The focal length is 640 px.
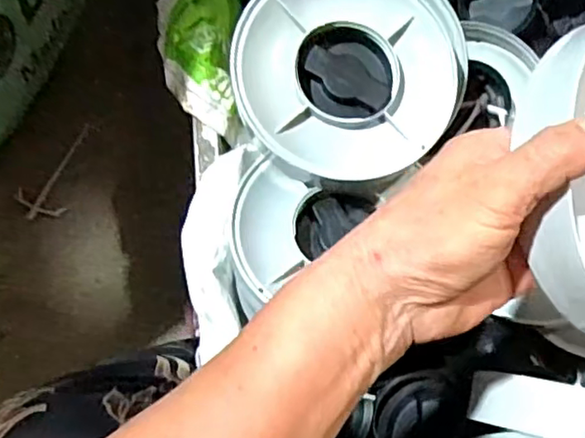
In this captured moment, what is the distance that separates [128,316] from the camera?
75.3cm

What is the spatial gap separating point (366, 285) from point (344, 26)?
268mm

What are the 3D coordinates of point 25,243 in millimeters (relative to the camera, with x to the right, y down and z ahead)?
(-314, 30, 815)

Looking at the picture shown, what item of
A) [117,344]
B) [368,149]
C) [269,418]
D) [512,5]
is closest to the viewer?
[269,418]

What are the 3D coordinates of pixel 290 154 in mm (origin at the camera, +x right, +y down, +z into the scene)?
(0, -43, 435)

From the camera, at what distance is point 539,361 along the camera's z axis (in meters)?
0.531

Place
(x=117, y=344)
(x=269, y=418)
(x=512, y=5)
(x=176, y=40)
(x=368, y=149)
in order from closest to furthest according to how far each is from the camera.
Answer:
(x=269, y=418) → (x=368, y=149) → (x=176, y=40) → (x=512, y=5) → (x=117, y=344)

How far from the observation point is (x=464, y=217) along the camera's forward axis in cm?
22.9

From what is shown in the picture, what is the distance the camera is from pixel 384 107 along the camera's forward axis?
17.80 inches

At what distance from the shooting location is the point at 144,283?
77.8cm

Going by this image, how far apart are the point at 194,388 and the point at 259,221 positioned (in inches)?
8.86

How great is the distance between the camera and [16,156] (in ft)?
2.696

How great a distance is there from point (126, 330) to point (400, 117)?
44.5 cm

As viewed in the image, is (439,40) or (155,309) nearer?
(439,40)

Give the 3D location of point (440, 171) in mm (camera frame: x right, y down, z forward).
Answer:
(59, -19, 248)

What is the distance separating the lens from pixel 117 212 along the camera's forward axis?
77.4 cm

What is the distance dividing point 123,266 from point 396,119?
434mm

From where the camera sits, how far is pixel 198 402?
240mm

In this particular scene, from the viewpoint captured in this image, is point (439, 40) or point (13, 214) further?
point (13, 214)

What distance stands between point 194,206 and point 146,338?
0.325 meters

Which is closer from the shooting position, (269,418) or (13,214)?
(269,418)

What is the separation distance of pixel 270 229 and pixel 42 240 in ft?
1.461

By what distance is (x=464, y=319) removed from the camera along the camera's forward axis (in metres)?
0.255
